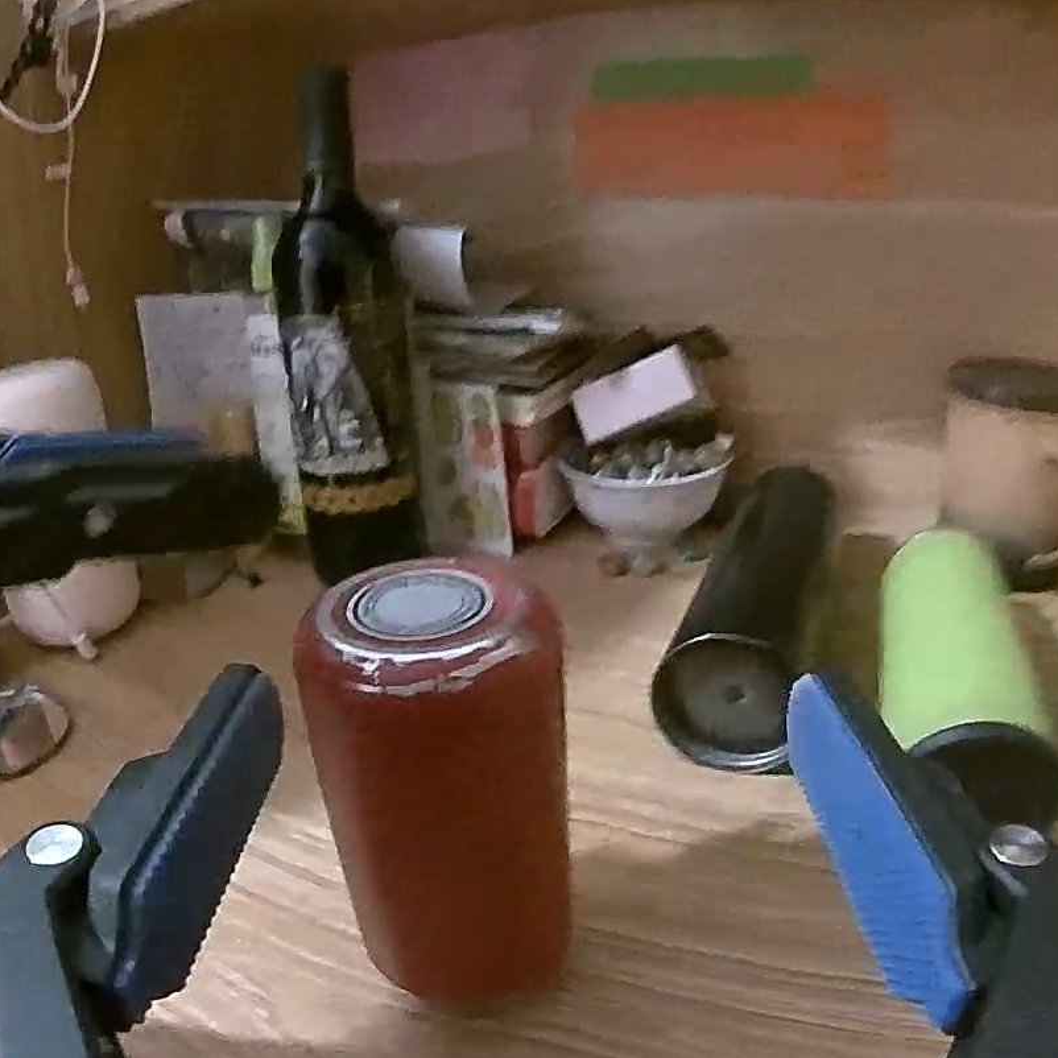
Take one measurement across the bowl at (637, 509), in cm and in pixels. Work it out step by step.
Real span ≈ 8.5 cm
Edge pixels: (574, 503), (714, 503)
Apparent span = 714 − 574 = 140 px
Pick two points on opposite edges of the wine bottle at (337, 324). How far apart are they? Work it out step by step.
Real span ≈ 6.9 cm
Edge pixels: (280, 331), (406, 316)
Apparent span = √((406 − 280)² + (331 − 316)²) = 127 px
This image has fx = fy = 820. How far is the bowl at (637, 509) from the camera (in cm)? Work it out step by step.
Distance = focal length × real span / apparent span = 820 × 8.5 / 140 = 49.8 cm
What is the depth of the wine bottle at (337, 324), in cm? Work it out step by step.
Distance = focal length × real span / apparent span = 820 × 6.9 / 127 = 44.6 cm
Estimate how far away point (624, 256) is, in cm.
53.6
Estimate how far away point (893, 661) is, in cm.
28.5
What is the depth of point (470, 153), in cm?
55.9
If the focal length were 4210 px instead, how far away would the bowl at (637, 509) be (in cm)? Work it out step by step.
Distance = focal length × real span / apparent span = 4210 × 8.5 / 140 = 255.6 cm
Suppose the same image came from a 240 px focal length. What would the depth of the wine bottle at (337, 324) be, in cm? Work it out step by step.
Distance = focal length × real span / apparent span = 240 × 6.9 / 127 = 13.0 cm
